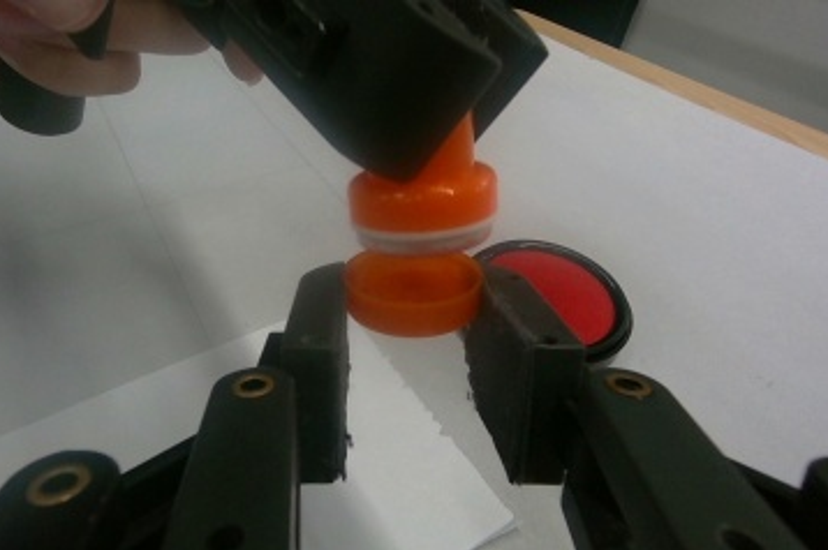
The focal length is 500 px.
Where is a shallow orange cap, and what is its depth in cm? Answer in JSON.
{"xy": [415, 294], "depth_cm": 8.3}
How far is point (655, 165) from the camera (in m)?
0.305
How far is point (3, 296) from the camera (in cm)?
20.9
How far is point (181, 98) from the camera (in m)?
0.344
